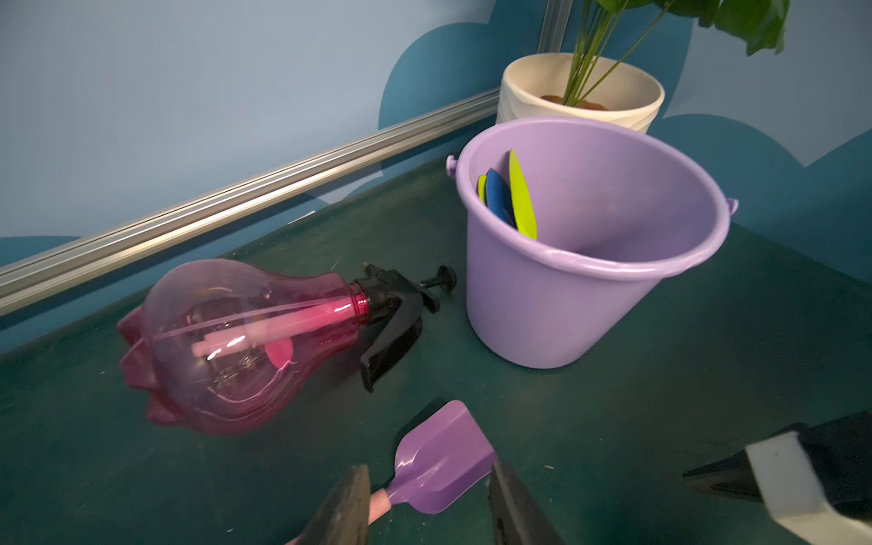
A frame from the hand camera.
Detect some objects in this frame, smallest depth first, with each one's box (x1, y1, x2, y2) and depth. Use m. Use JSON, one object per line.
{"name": "pink spray bottle", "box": [118, 259, 456, 434], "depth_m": 0.223}
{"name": "purple toy shovel", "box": [369, 400, 497, 524], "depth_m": 0.280}
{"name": "green plastic tool", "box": [509, 149, 538, 240], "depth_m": 0.298}
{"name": "blue plastic tool", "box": [486, 168, 516, 228], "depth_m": 0.304}
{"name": "purple bucket", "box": [447, 118, 738, 368], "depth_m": 0.324}
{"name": "white potted plant", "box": [497, 0, 790, 133], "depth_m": 0.407}

